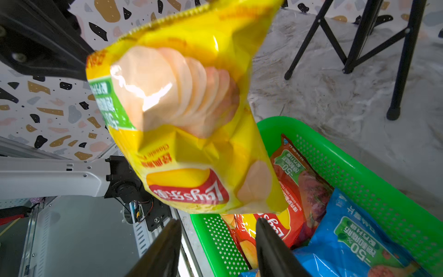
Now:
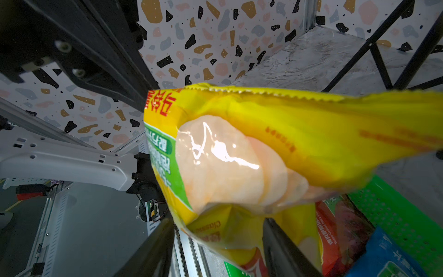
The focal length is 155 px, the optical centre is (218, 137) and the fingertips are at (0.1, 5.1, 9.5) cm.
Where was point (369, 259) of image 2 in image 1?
[328, 217]
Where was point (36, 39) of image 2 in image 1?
out of view
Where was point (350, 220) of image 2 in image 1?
[312, 187]
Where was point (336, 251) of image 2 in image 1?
[301, 216]
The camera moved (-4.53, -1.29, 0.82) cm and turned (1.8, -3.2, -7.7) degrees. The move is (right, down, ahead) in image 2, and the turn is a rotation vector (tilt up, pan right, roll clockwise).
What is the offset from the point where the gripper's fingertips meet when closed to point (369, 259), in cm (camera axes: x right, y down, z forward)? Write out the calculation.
Match in image 1: (328, 217)
Lens distortion: small
Without the rotation = (328, 217) rotated by (-1.8, 3.2, 7.7) degrees = (331, 242)
Disparity in x = 331 - 369 = -38 px
Pixels from centre = 331 - 218 = 113 px
Depth = (focal length * move right - pixels from centre * move ahead) / disparity = (155 * (-4.53) - 113 * 0.82) / (-38) = (-702.15 - 92.66) / (-38) = -794.81 / (-38) = 20.9 cm
Right of the camera: about 20.5 cm
Down from the camera: about 15.4 cm
From the fingertips = (right, down, depth) - fingertips = (20.5, 15.4, 20.9) - (0.1, 5.1, 9.5) = (20.4, 10.3, 11.4) cm
Between the fingers? no
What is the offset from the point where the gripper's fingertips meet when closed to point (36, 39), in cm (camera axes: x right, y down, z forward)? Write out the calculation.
Match in image 1: out of view, so can't triangulate
Estimated depth: about 9.6 cm
Right of the camera: about -11.2 cm
Down from the camera: about -5.7 cm
From the fingertips = (right, down, depth) - fingertips = (-11.2, -5.7, 9.6) - (0.1, 5.1, 9.5) = (-11.3, -10.8, 0.1) cm
Between the fingers? no
